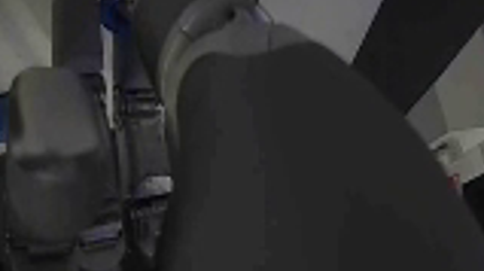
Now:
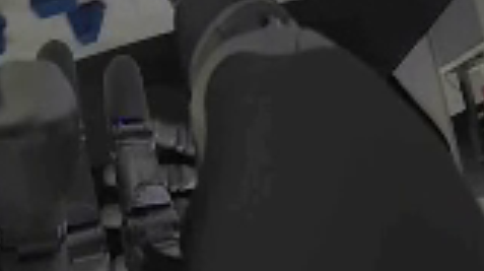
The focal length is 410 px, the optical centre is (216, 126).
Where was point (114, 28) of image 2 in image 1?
hidden
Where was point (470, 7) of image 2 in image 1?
[434, 103]
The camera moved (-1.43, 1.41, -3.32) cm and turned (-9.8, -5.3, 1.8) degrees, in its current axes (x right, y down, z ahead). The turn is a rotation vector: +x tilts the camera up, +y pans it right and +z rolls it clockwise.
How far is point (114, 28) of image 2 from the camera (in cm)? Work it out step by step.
In image 1: hidden, so can't triangulate
Depth ≈ 26.5 cm
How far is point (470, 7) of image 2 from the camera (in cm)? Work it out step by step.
In image 1: (434, 103)
Lens distortion: too large to triangulate
Depth ≈ 127.7 cm
